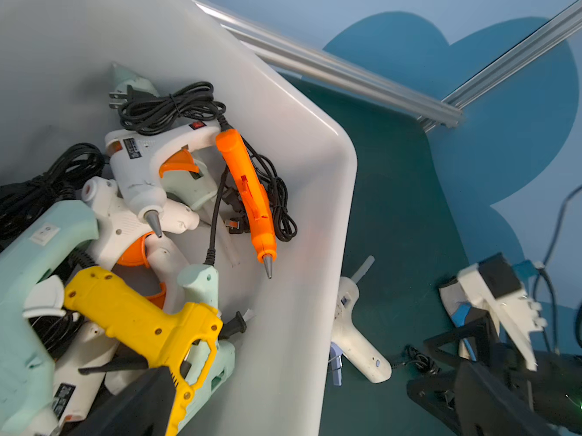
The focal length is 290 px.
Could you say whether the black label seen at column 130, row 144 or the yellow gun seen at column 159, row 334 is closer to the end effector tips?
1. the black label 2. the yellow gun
2
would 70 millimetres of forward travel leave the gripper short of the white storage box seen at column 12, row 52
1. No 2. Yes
2
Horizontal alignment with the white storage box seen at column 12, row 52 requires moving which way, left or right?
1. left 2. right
1
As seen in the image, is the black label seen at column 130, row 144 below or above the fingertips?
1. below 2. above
2
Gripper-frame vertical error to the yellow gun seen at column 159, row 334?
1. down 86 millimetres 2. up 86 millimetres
1
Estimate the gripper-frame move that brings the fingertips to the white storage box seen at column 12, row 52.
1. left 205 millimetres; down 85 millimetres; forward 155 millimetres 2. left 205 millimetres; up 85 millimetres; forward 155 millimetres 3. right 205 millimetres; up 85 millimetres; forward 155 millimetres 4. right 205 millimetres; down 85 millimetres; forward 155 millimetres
2
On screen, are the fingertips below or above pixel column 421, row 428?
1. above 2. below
1
